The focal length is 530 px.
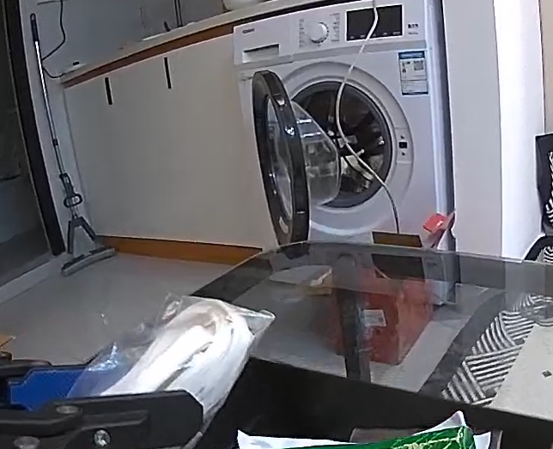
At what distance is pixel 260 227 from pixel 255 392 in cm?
156.3

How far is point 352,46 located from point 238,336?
1216mm

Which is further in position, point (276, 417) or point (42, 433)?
point (276, 417)

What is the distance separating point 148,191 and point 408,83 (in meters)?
1.24

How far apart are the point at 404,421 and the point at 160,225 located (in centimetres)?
201.7

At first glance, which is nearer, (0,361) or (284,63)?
(0,361)

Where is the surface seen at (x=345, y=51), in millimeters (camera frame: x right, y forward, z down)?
(158, 1289, -447)

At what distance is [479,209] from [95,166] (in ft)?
5.61

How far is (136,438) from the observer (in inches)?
5.75

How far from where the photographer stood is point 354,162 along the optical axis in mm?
1384

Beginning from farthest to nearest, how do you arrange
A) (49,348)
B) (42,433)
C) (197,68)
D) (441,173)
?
(197,68) > (49,348) > (441,173) > (42,433)

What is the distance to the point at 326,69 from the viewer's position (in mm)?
1338

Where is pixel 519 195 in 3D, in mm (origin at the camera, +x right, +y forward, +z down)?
(653, 1342, -102)

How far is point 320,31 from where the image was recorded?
131.7cm

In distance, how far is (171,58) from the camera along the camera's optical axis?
5.951ft

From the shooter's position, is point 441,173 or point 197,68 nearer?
point 441,173

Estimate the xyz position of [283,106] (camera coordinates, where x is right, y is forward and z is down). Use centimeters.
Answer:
(1.0, 111.1, -25.2)

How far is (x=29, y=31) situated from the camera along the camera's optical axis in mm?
2129

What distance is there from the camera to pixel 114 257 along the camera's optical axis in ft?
7.77

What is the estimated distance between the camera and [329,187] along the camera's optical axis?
1.24 meters

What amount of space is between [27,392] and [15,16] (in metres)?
2.46

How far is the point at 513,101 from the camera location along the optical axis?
123.3 cm

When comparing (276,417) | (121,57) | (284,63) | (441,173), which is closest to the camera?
(276,417)
